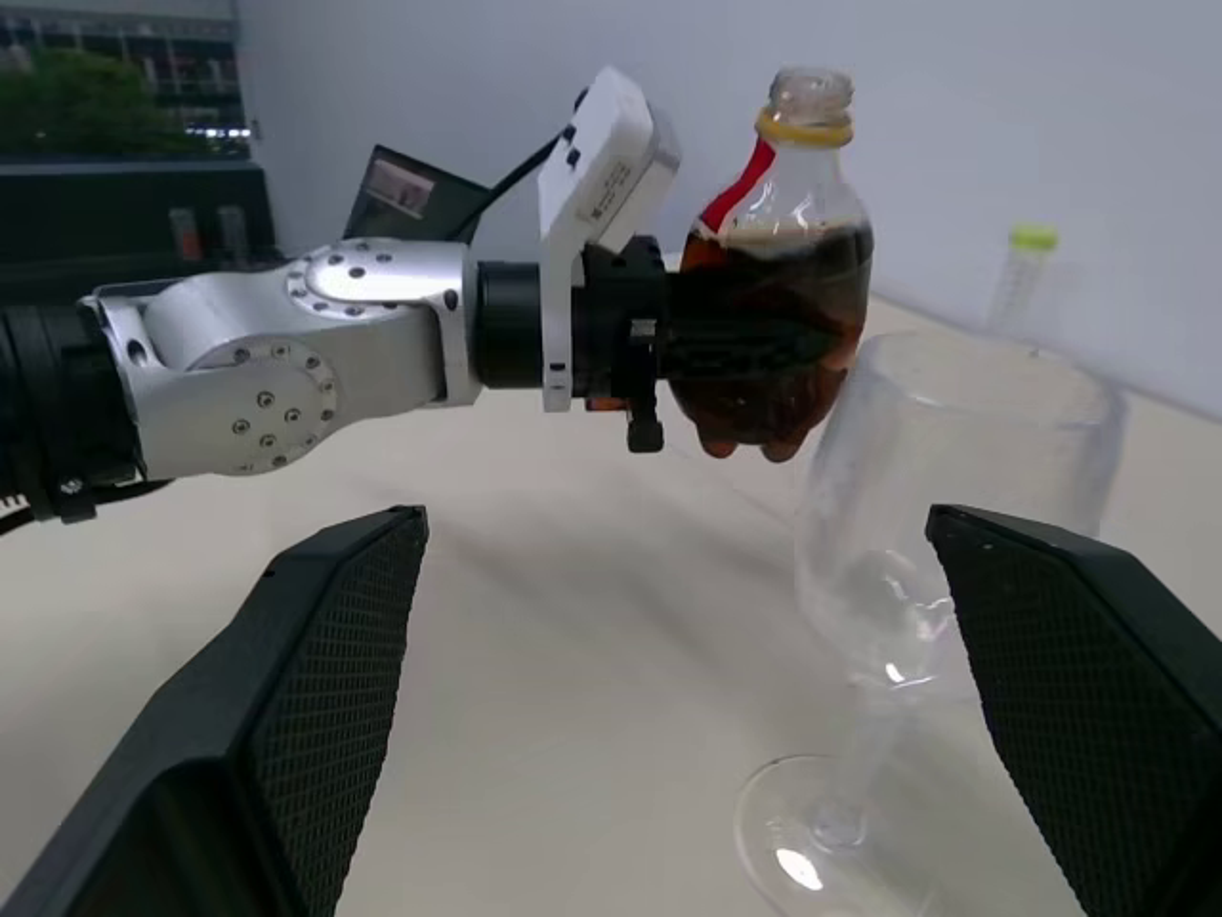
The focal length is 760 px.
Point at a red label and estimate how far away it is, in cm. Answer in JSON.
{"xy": [715, 214], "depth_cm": 25.7}
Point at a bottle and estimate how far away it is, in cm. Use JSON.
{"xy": [787, 237], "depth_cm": 25.1}
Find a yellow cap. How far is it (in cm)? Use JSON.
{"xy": [1028, 237], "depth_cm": 61.8}
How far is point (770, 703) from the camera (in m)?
0.320
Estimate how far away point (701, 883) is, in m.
0.254
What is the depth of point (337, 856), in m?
0.071
